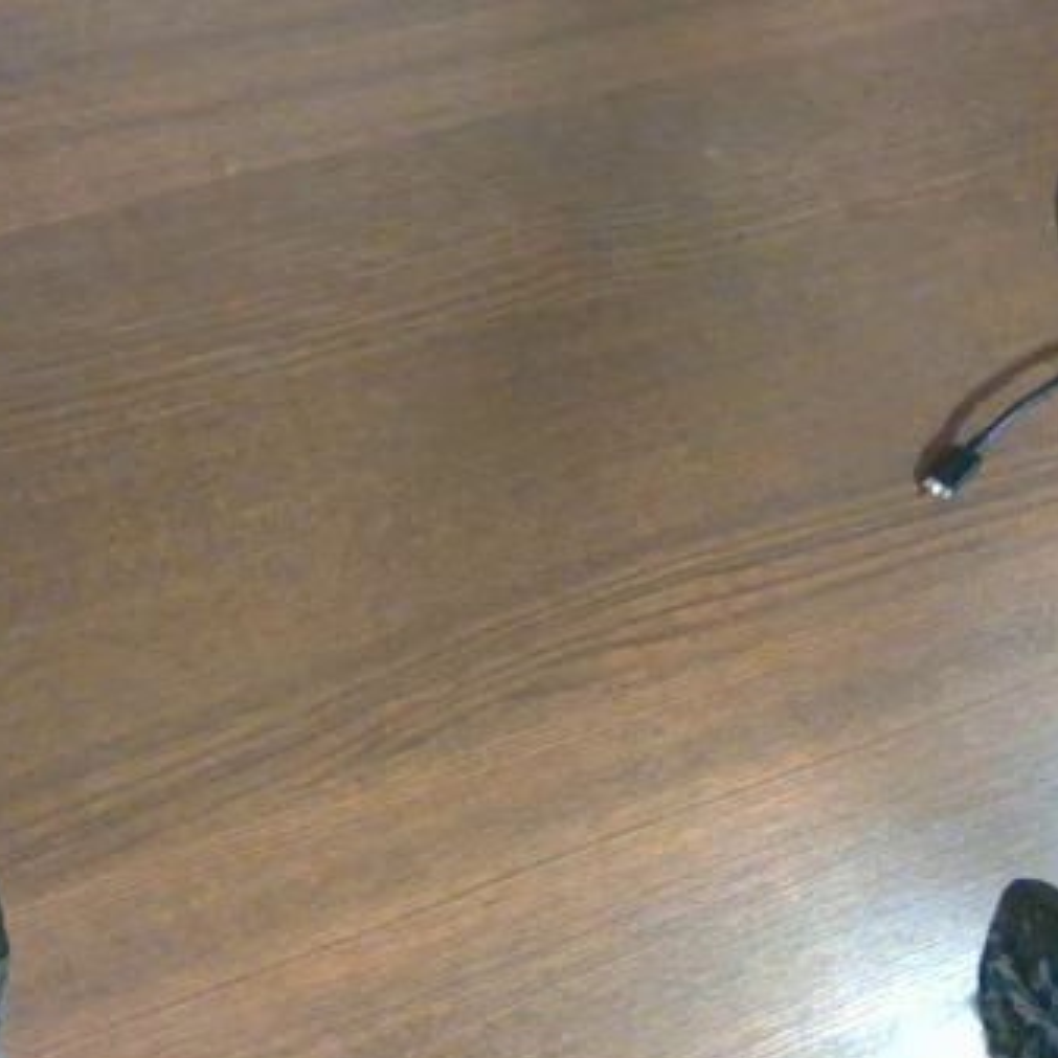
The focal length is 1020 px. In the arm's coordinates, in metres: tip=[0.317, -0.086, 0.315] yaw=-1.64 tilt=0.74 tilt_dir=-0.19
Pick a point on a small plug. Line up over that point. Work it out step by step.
Small plug: pixel (955, 466)
Going straight down, the gripper lands at: (414, 871)
Offset right in the picture ≈ 0.247 m
Offset up in the picture ≈ 0.186 m
Picture right, in the arm's axes = (cos(yaw), sin(yaw)) = (cos(-1.64), sin(-1.64)) = (-0.069, -0.998)
Picture up, in the arm's axes = (-sin(yaw), cos(yaw)) = (0.998, -0.069)
Move = offset right * picture right + offset up * picture up = 0.247 * (-0.069, -0.998) + 0.186 * (0.998, -0.069) = (0.169, -0.259) m
Target = tip + move = (0.317, -0.086) + (0.169, -0.259) = (0.486, -0.345) m
Distance to move = sqrt(0.169^2 + (-0.259)^2) = 0.309 m
Lined up already (within 0.02 m)? 0.309 >= 0.02, so no
